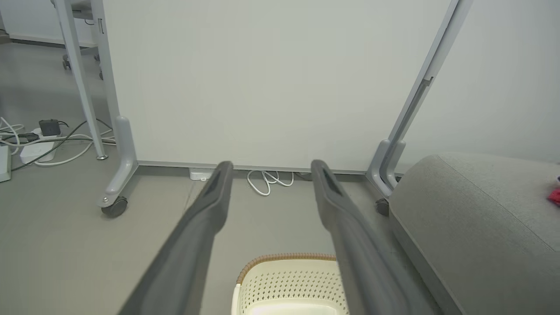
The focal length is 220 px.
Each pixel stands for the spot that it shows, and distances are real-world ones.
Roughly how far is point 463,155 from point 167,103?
878mm

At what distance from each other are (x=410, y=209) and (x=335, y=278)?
0.306 metres

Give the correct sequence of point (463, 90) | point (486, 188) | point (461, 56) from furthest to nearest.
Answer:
point (463, 90) > point (461, 56) > point (486, 188)

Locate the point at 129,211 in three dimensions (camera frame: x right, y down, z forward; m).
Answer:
(-0.470, 0.187, 0.651)

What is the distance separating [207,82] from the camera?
642 millimetres

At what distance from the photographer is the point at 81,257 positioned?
512 mm

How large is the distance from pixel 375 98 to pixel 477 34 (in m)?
0.383

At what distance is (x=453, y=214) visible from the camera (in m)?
0.482

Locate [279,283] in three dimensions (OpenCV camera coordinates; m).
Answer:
(0.000, 0.297, 0.473)

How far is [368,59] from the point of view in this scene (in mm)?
678

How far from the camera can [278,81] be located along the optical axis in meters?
0.672

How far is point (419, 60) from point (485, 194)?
18.82 inches

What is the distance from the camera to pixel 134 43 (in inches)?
21.94

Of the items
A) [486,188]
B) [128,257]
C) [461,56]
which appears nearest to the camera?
[486,188]

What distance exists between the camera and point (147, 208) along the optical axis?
67.1cm

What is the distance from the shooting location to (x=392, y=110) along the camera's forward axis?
31.25 inches

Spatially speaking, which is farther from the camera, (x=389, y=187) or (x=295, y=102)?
(x=389, y=187)

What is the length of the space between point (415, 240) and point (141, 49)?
91.5 centimetres

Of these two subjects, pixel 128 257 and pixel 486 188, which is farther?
pixel 128 257

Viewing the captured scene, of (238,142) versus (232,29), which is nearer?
(232,29)

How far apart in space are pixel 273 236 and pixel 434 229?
43.8 centimetres

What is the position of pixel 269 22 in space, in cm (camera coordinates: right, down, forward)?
(-2.9, -35.7, 58.2)

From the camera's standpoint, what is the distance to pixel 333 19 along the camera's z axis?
601mm
